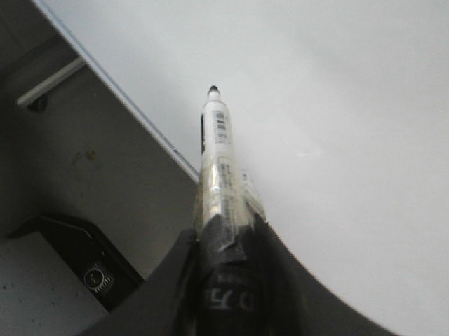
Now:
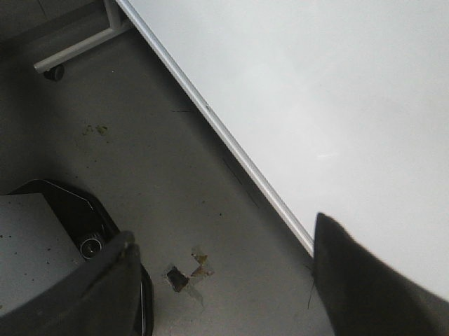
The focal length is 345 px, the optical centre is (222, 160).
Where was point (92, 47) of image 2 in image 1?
[71, 74]
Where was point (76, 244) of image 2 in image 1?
[79, 277]
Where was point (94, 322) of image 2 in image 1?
on the gripper
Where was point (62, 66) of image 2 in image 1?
[45, 96]
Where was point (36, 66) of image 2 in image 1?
[18, 101]
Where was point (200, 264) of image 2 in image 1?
hidden
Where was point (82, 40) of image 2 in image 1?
[60, 68]
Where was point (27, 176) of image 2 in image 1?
[24, 211]
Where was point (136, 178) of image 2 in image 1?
[130, 199]
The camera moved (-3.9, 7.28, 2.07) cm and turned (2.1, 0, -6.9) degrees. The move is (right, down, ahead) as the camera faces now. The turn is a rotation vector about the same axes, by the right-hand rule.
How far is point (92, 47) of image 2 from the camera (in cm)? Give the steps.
In image 1: (71, 74)
Lens distortion: small
Corrected for the turn = (71, 74) rotated by (-2.1, 0, 6.9) degrees = (83, 70)
Parallax in y = 70 - 47 = 23 px
Pixels from centre = 70 - 160 = -90 px
Depth = (focal length · move down - pixels from centre · move ahead) / parallax = (345 · 7.28 - (-90) · 2.07) / 23 = (2511.6 - (-186.3)) / 23 = 2697.9 / 23 = 117.3 cm
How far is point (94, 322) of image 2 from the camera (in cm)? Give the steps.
In image 1: it moves with the camera, so can't triangulate
Estimated depth ≈ 7.8 cm
